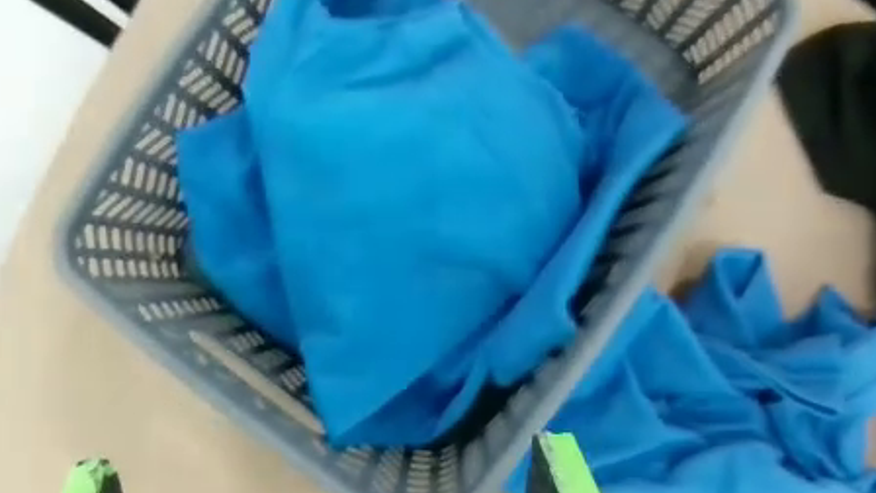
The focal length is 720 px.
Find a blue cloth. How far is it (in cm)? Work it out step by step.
Location: (407, 196)
Edge pixels: (244, 88), (569, 313)
Size in the image = sqrt((569 - 244)^2 + (313 - 88)^2) = 395 px
Physical size ≈ 17.1 cm
Depth = focal length * physical size / size in the image = 720 * 17.1 / 395 = 31.2 cm
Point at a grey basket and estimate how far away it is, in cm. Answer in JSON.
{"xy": [693, 6], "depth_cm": 32.0}
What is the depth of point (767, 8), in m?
0.267
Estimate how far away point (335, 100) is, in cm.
30.2
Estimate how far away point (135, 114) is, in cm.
29.9
